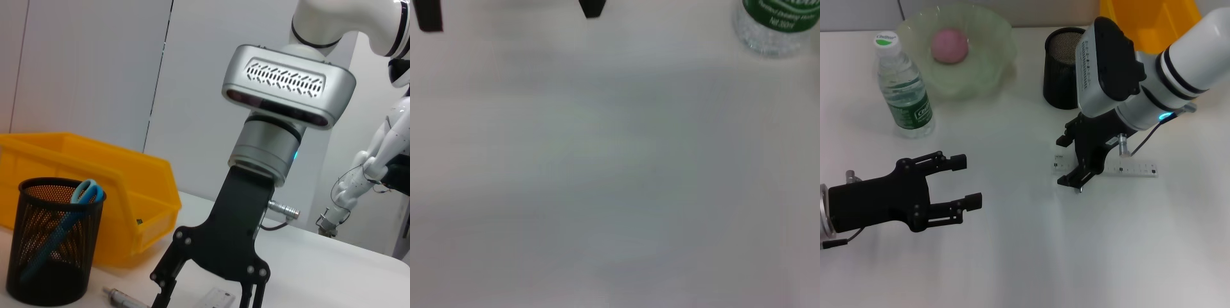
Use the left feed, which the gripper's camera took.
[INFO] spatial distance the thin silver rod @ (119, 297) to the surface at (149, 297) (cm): 4.0
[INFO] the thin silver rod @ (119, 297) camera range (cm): 39.5
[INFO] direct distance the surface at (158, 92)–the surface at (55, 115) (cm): 33.7
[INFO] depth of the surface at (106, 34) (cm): 69.1
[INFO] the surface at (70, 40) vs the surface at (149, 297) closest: surface at (149, 297)
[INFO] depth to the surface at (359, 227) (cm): 250.3
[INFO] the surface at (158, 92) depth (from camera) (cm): 91.7
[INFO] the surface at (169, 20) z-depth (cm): 89.0
